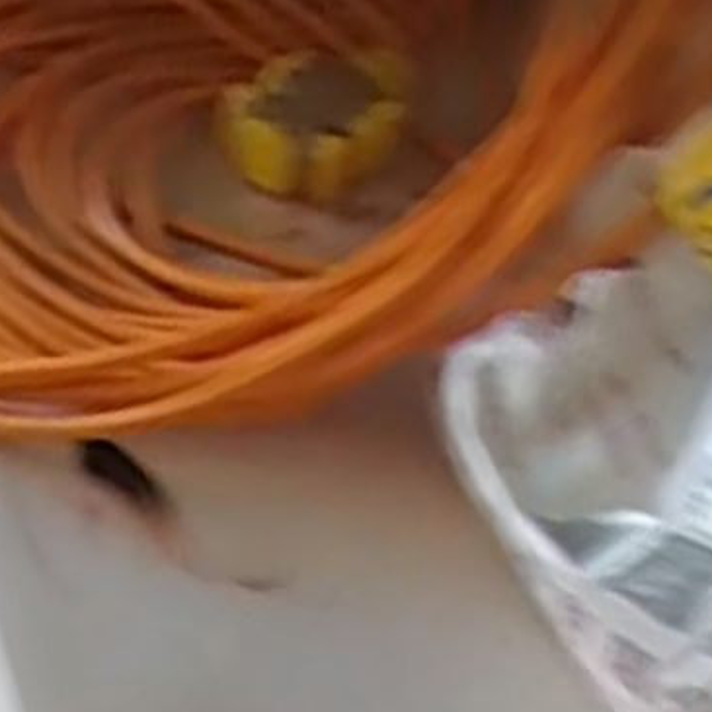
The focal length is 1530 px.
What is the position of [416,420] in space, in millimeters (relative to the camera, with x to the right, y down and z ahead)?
(22, 24, 564)

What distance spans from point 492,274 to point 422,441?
0.226ft

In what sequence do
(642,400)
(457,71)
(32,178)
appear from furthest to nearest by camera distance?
(457,71) → (32,178) → (642,400)

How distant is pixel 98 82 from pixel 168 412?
0.233 m

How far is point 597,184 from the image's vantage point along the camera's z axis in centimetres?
57.8

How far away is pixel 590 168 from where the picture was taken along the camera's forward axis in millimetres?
584

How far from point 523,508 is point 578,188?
136mm

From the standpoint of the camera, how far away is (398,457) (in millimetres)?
562

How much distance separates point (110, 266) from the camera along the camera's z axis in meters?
0.629

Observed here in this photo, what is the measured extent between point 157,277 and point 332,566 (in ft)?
0.499

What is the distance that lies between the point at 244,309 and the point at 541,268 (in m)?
0.114

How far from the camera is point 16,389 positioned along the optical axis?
1.908 ft

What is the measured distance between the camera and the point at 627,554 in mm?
478

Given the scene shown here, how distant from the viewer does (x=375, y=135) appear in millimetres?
713

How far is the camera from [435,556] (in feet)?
1.788

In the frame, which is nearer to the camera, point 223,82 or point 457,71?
point 223,82

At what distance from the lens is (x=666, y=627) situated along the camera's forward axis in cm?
45.8

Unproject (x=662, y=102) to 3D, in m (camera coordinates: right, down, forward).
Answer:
(0.121, -0.101, 0.608)

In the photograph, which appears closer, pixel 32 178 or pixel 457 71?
pixel 32 178

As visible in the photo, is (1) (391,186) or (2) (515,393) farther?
(1) (391,186)

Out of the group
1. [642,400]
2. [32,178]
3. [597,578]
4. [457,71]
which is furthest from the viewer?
[457,71]

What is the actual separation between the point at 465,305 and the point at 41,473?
0.173 m

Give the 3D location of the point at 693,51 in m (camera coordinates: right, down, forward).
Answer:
(0.137, -0.124, 0.622)
